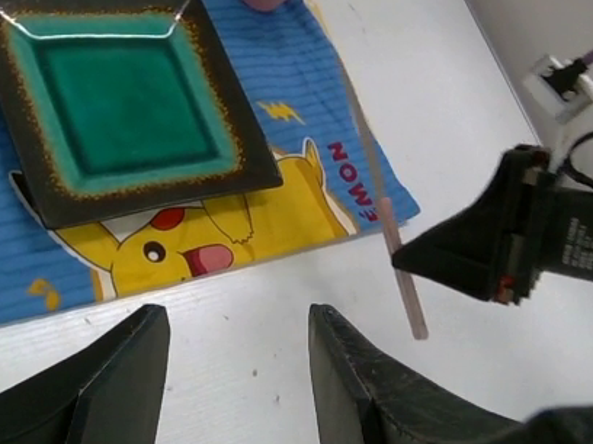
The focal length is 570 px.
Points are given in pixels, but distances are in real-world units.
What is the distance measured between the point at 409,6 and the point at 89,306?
0.611m

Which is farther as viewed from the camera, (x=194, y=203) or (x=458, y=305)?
(x=458, y=305)

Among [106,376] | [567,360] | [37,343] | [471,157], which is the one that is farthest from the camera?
[471,157]

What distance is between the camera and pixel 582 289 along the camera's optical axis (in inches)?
29.07

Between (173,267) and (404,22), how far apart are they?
507mm

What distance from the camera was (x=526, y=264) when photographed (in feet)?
1.200

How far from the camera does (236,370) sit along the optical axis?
1.372 feet

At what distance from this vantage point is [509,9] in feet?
2.936

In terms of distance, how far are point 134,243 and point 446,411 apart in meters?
0.363

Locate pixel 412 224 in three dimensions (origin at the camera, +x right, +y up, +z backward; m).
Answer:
(0.119, -0.003, -0.602)

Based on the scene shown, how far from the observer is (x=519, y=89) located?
867 millimetres

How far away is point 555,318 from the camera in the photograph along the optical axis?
2.228ft

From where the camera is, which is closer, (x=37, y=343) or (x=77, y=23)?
(x=37, y=343)

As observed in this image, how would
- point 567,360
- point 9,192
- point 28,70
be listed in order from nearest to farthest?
point 9,192 < point 28,70 < point 567,360

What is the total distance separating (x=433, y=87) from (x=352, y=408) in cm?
70.1

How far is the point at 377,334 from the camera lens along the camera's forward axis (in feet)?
1.677

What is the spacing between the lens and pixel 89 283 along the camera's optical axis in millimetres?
378

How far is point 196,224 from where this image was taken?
44.9 cm

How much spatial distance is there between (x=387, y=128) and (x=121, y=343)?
1.870 ft

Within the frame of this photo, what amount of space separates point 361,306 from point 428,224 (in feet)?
0.495

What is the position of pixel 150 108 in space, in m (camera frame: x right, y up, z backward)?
(-0.120, 0.093, -0.462)

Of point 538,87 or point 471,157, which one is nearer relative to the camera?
point 538,87

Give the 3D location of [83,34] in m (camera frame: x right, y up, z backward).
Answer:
(-0.171, 0.151, -0.451)
